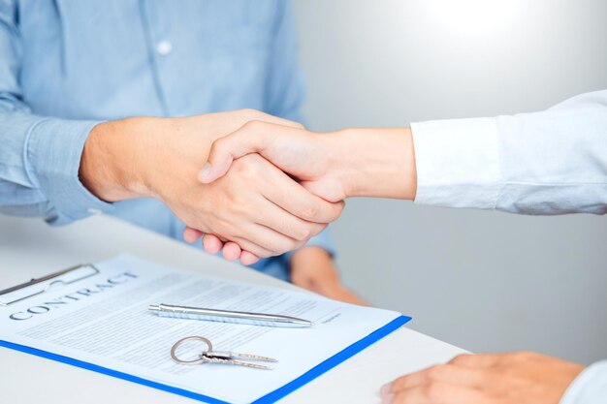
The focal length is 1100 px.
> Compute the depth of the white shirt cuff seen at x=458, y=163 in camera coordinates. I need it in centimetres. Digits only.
94.6
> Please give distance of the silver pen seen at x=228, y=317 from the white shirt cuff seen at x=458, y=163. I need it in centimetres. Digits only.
24.3
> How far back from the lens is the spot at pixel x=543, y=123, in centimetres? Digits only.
93.4
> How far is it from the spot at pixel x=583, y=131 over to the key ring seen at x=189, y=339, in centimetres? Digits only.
37.2
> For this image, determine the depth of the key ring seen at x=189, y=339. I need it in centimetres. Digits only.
82.9
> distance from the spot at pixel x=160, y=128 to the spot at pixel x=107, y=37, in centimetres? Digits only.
29.9
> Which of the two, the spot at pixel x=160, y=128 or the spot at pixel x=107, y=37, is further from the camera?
spot at pixel x=107, y=37
